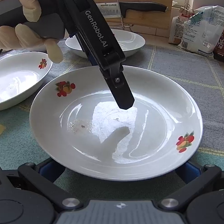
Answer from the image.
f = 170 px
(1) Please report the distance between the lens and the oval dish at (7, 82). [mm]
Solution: 270
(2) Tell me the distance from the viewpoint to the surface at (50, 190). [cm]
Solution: 6.4
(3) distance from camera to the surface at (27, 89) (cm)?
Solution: 20.4
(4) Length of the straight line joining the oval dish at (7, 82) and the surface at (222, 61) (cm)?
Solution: 52.7
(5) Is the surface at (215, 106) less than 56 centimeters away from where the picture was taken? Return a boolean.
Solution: true
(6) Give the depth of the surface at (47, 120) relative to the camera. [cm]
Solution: 15.6
